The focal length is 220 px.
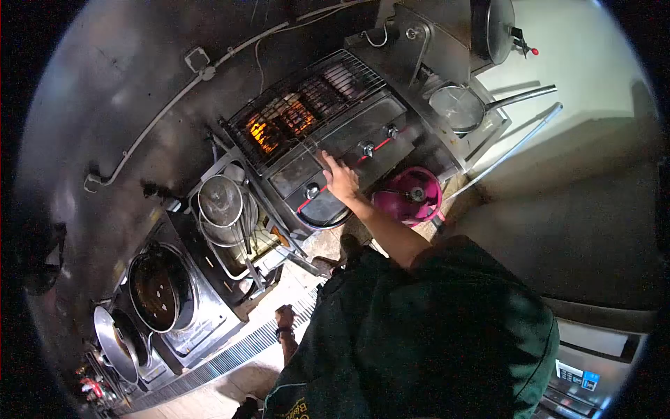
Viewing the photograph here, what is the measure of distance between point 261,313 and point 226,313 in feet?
2.663

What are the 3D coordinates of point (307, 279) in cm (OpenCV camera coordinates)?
(-24.7, 46.7, 140.4)

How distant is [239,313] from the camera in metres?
0.711

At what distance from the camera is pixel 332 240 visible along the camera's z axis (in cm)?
144.5

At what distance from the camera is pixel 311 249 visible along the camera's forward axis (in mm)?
1414

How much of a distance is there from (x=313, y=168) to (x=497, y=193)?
1.442m

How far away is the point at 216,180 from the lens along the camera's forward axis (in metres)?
0.694

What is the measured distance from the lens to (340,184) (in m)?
0.571

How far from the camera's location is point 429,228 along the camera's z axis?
147.4cm

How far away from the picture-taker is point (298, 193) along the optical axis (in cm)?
67.8

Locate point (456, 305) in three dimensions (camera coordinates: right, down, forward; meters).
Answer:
(0.228, 0.191, 0.362)

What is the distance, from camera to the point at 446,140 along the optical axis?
2.488 ft

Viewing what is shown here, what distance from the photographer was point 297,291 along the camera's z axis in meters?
1.399

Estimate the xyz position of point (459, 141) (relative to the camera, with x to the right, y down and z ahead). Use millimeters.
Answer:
(478, -288, 764)

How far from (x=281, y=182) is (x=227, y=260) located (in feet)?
1.255

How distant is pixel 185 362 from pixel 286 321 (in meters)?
0.641
